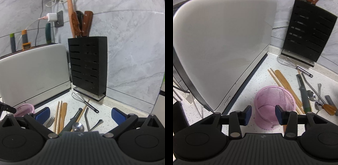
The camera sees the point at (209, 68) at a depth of 14.1 centimetres.
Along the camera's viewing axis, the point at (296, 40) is 32.2 centimetres out.
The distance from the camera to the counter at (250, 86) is 33.3 centimetres.
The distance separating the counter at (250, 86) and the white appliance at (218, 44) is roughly 21.5 centimetres.
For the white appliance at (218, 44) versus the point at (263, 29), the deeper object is the point at (263, 29).
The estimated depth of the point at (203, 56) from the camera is 11.9 centimetres.
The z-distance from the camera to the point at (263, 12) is 21.3 centimetres.
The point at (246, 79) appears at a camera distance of 34.6 centimetres.
